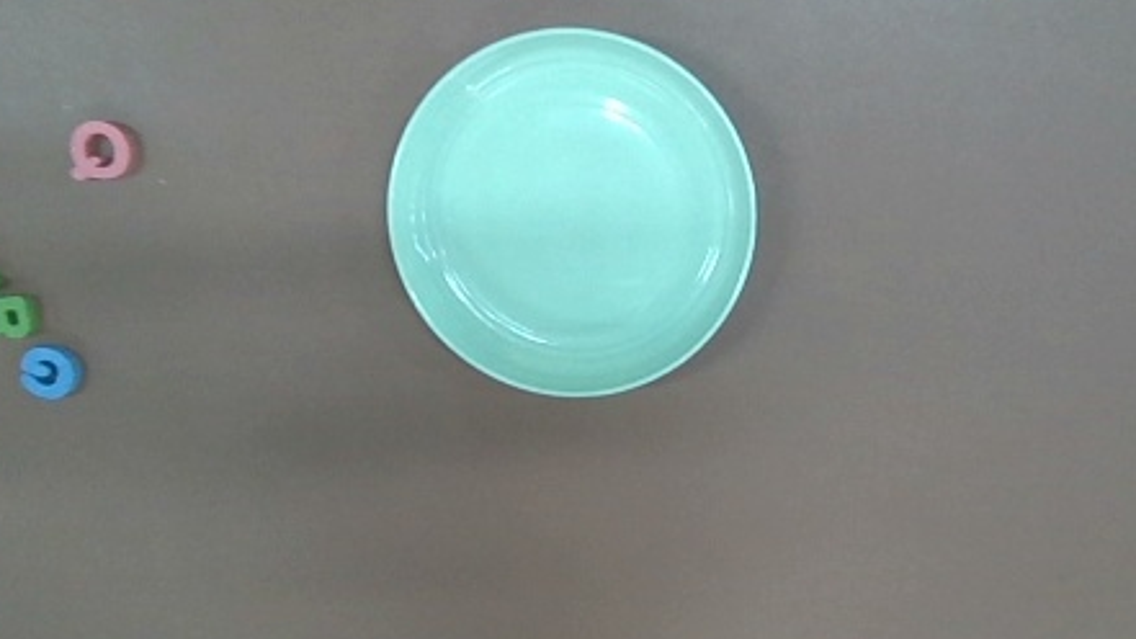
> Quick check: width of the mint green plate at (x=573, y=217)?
20 cm
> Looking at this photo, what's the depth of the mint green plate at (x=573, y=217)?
56 cm
